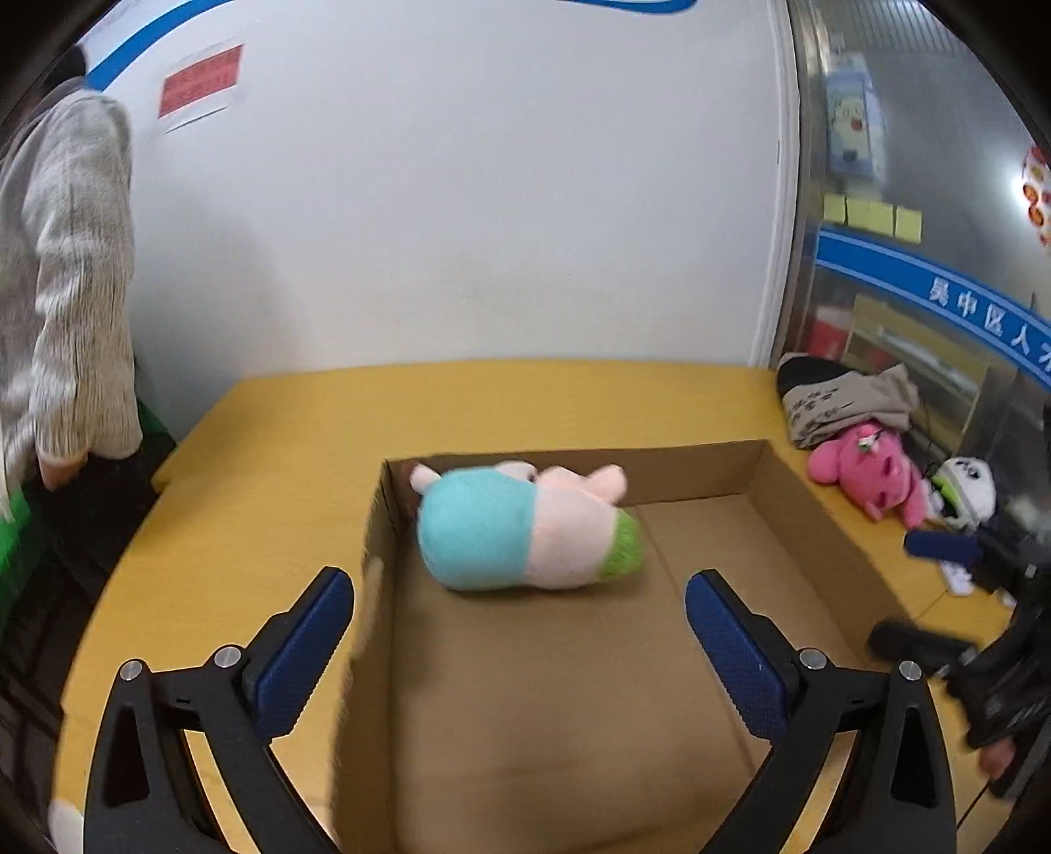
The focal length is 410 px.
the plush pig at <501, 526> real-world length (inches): 6.9
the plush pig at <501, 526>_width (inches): 4.0
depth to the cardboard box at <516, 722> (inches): 9.5
